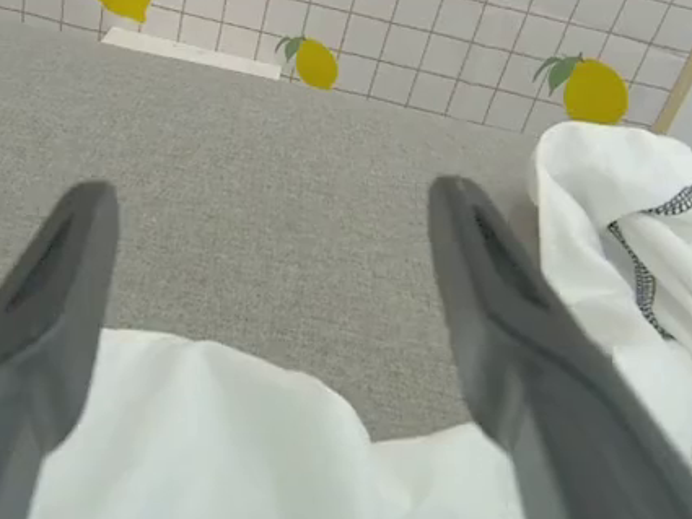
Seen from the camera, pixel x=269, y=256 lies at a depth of 31.0 cm.
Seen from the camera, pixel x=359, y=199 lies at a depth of 35.9 cm.
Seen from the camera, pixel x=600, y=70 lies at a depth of 96.9 cm.
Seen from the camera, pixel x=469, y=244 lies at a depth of 9.9 cm.
